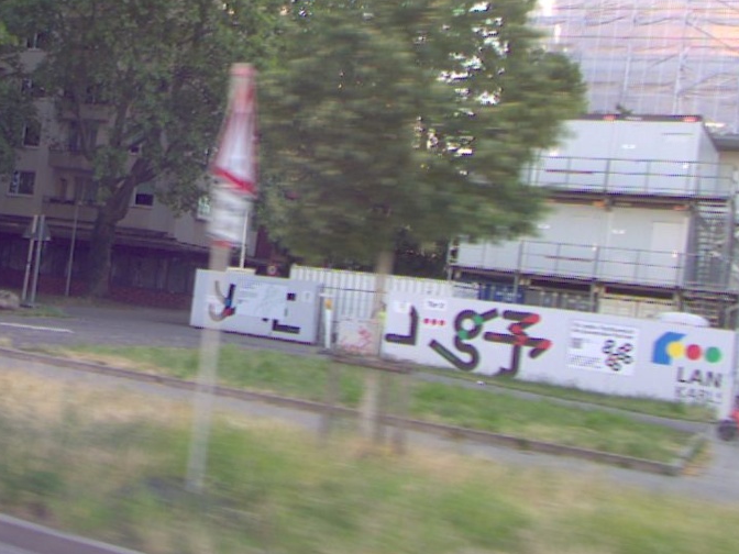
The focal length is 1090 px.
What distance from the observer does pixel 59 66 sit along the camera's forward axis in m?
39.3

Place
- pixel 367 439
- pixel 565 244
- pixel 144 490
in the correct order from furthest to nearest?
pixel 565 244 > pixel 367 439 > pixel 144 490

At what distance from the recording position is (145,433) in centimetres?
821

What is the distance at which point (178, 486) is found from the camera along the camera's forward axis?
7.15 m

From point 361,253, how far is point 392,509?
15.4 ft

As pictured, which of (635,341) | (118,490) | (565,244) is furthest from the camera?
(565,244)

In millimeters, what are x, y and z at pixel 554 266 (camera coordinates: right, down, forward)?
(6130, -334, 40285)

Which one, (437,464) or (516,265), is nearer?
(437,464)

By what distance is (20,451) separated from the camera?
269 inches

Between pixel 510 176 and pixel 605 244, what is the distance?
3017 centimetres

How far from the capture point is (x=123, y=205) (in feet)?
164

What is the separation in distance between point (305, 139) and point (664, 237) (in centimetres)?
3027

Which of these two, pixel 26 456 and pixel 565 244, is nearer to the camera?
pixel 26 456

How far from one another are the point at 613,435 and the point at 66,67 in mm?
29349

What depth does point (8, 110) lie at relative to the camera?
37.1 m

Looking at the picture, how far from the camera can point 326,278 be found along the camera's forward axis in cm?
3914

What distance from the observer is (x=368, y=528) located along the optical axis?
273 inches

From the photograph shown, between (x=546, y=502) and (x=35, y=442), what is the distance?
4.08 meters

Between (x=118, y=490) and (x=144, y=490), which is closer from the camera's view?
(x=144, y=490)

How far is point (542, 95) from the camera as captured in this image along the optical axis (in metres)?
11.1

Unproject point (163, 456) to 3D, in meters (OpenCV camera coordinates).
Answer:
(-1.50, 1.27, 7.84)

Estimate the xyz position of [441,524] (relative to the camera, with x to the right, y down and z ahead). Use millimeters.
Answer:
(428, 1508, 7131)

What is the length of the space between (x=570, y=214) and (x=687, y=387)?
12.3 metres
